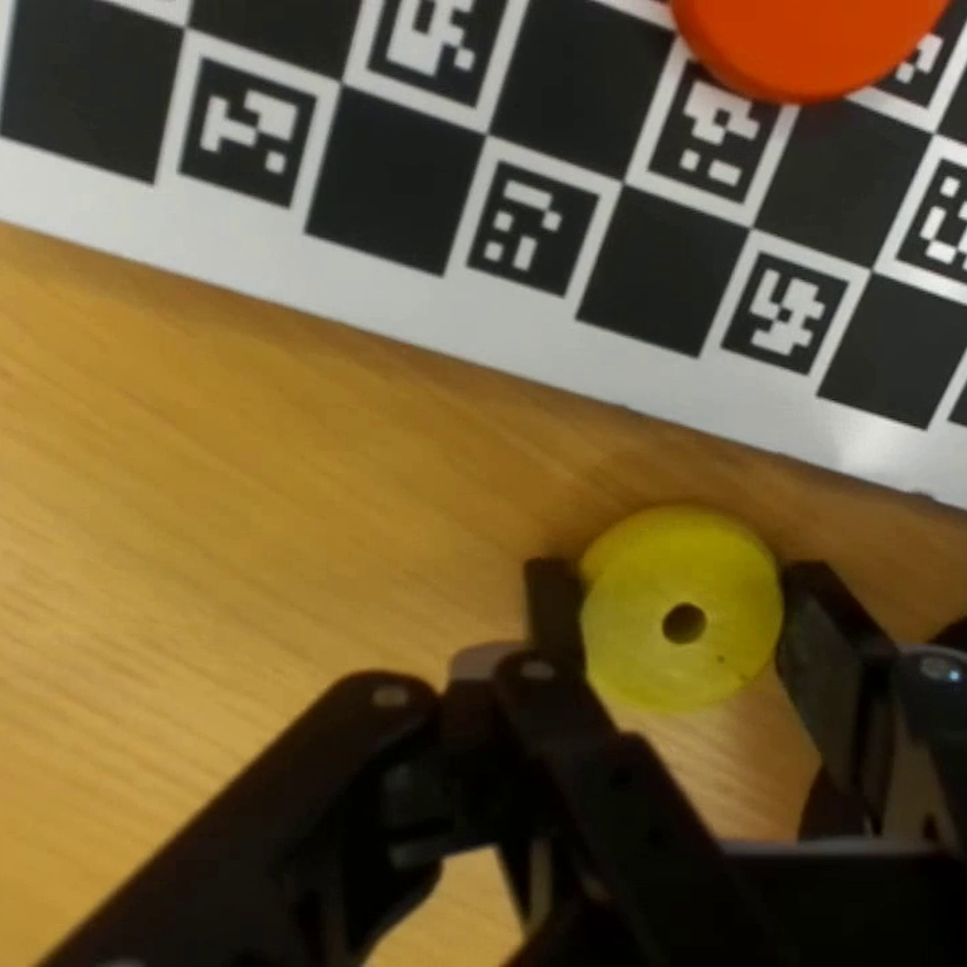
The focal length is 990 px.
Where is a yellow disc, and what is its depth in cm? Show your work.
Location: (680, 572)
Endpoints: (677, 505), (686, 710)
Span in the image = sqrt((686 - 677)**2 + (710 - 505)**2) = 205 px
Physical span ~ 3.5 cm
Depth = focal length * physical span / span in the image = 990 * 3.5 / 205 = 16.9 cm
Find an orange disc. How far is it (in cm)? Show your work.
Location: (799, 51)
Endpoints: (693, 51), (913, 51)
Span in the image = 913 - 693 = 220 px
Physical span ~ 2.8 cm
Depth = focal length * physical span / span in the image = 990 * 2.8 / 220 = 12.6 cm
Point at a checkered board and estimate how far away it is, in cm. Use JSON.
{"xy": [948, 280], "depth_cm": 14.6}
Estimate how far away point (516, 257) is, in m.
0.138
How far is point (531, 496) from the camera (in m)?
0.168
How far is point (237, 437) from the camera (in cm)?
16.2
